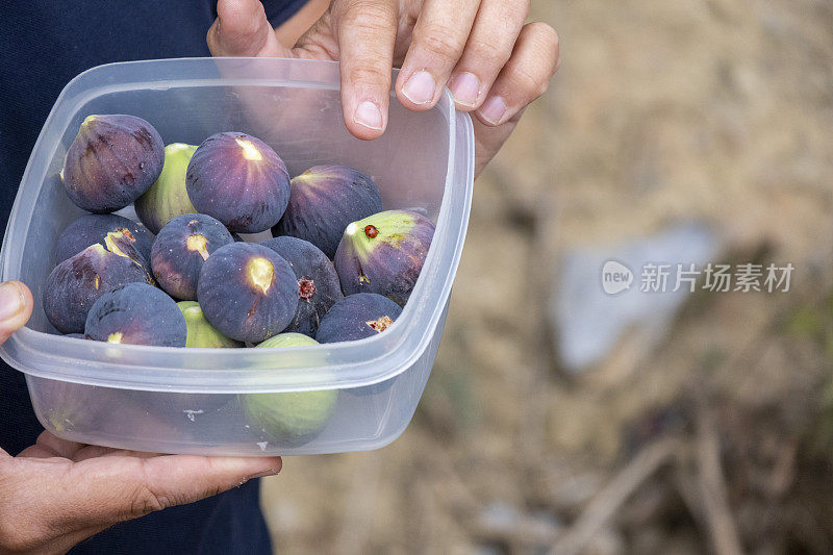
The ripe fig at pixel (327, 205) is at a depth of 52 cm.
Straight-line distance, the ripe fig at pixel (327, 205) to the green fig at pixel (289, 404): 12 cm.
The green fig at pixel (289, 404) appears at a camera distance of 43 cm.
The direct distance between the spot at pixel (18, 474) and the spot at pixel (237, 280) works out to 11 cm.
The distance from the spot at pixel (393, 249) to the spot at pixel (101, 419) is 13 cm.
Judging by eye, the spot at pixel (237, 280) is 45 cm from the camera.
The camera is separated from the spot at pixel (101, 419) by 45 cm.
